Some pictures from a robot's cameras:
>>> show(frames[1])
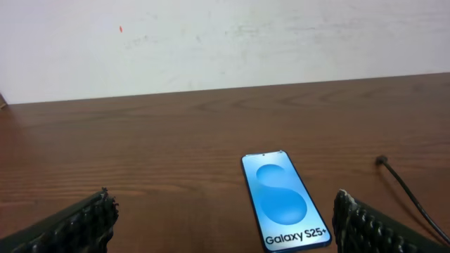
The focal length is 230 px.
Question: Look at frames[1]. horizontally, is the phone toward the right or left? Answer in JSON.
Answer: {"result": "right"}

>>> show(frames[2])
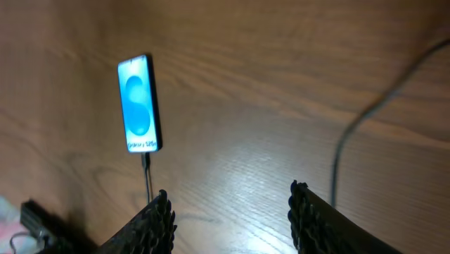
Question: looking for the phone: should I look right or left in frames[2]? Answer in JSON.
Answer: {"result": "left"}

